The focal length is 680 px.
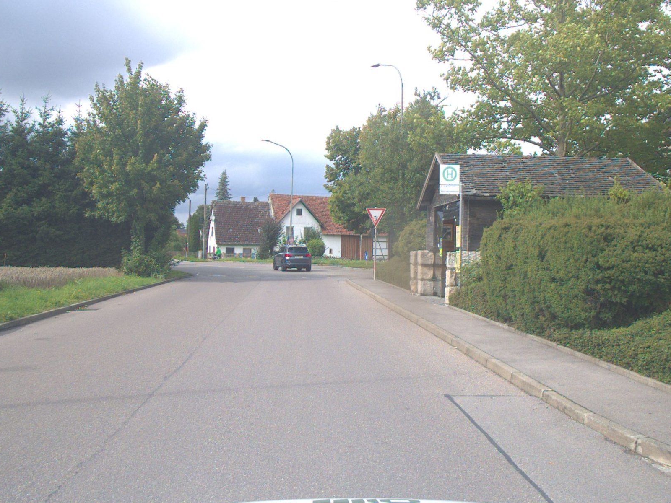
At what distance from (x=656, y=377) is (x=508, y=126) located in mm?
18861

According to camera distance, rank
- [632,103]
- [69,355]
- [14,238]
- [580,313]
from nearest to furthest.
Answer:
[580,313] → [69,355] → [632,103] → [14,238]

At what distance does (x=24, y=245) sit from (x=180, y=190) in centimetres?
906

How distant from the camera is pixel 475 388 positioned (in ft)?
24.4

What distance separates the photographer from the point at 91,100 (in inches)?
1270

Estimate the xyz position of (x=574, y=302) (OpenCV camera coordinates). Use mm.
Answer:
(3191, 654, 9080)

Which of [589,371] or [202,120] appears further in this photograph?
[202,120]

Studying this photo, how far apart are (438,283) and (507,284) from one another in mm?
8634

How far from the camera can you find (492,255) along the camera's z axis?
12435 millimetres

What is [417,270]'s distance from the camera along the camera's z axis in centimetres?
2089

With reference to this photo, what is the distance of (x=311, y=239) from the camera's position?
73.2m

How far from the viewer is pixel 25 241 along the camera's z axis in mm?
33407

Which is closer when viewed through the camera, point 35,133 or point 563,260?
point 563,260

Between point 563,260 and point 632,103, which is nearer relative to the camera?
point 563,260

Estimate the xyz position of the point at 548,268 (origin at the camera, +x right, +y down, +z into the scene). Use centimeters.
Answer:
(309, 23, 982)

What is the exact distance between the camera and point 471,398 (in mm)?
6954

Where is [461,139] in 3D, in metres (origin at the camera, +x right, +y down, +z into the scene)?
(4.60, -3.91, 24.79)

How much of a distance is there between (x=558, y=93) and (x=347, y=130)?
25.2 m

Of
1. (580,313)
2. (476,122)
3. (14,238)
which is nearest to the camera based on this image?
(580,313)

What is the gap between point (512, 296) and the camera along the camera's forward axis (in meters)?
11.5

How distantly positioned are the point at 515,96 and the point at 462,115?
2.38 metres

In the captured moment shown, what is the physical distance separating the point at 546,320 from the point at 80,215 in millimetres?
29034

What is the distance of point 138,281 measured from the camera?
26.2 m
